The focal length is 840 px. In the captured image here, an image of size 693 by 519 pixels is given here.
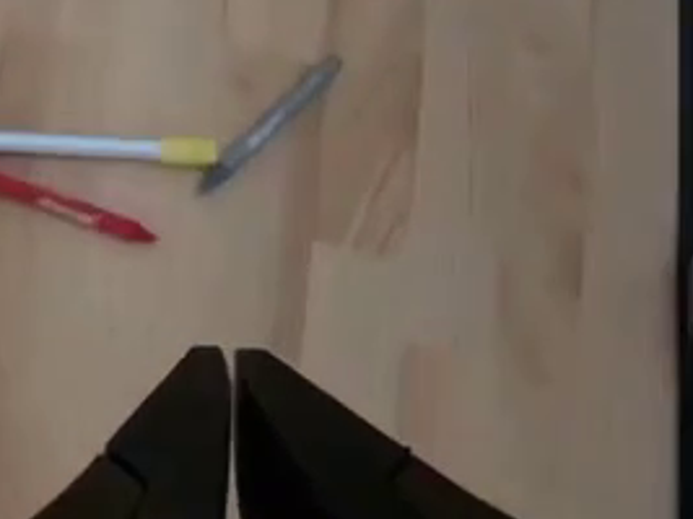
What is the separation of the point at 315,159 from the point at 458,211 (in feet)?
0.239

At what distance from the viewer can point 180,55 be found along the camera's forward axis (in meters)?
0.343

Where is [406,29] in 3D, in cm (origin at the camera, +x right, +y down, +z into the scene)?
(2.6, -10.6, 40.0)

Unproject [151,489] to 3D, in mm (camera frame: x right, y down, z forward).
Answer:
(-16, 19, 67)

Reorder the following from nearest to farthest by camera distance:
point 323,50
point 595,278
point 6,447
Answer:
point 6,447
point 323,50
point 595,278

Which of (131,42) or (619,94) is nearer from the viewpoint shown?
(131,42)

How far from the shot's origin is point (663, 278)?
44.8cm

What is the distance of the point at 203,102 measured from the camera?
13.56 inches

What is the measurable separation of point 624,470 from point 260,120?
231mm

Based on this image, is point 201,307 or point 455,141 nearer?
point 201,307

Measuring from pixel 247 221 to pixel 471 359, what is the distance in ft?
0.387

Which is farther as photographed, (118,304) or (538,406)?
(538,406)

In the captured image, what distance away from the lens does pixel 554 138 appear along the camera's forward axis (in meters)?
0.431

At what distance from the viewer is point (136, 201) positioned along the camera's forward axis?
323 millimetres

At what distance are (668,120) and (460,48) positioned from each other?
125 mm

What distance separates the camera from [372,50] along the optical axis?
1.278ft

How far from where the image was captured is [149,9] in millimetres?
339

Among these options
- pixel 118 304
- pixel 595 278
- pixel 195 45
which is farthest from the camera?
pixel 595 278

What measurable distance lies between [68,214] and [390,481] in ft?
0.852

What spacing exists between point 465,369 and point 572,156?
0.403ft

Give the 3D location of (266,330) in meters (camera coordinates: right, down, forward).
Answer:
(-0.033, 0.029, 0.341)

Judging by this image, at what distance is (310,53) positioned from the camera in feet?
1.225

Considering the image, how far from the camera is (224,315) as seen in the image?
13.14 inches
